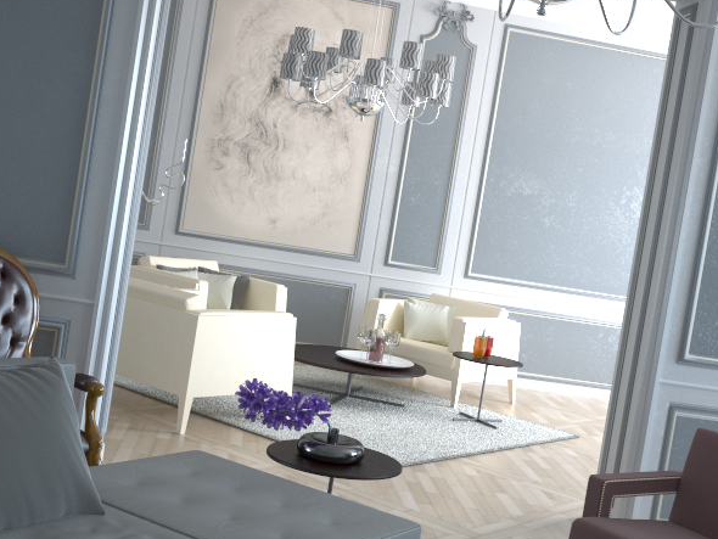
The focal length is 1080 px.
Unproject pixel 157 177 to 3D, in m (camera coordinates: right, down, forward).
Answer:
(-1.38, -0.63, 7.49)

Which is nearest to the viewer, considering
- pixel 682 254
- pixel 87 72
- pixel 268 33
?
pixel 87 72

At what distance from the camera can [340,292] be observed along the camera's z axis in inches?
302

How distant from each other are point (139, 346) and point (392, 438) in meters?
1.33

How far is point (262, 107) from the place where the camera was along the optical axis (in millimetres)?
7521

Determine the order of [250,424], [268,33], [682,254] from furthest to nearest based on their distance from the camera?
[268,33], [250,424], [682,254]

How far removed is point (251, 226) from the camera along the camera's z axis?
24.9 feet

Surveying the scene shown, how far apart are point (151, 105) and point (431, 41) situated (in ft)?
12.6

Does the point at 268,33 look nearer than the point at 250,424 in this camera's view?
No

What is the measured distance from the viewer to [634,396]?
13.8ft

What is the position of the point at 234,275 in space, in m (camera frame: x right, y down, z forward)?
(-0.81, 0.04, 7.10)

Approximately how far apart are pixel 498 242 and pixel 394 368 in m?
1.89

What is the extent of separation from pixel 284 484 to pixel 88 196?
4.76ft

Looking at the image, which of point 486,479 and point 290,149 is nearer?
point 486,479

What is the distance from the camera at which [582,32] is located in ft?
25.2

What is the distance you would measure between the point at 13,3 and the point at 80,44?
260mm

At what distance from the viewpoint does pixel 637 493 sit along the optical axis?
3.28 m

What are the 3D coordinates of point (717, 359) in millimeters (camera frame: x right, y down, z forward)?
(1405, 354, 4157)

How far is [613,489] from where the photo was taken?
10.5ft

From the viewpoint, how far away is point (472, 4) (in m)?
7.60

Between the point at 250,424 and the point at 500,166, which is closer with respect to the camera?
the point at 250,424

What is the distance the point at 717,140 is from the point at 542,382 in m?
4.00

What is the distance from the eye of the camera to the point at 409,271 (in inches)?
303
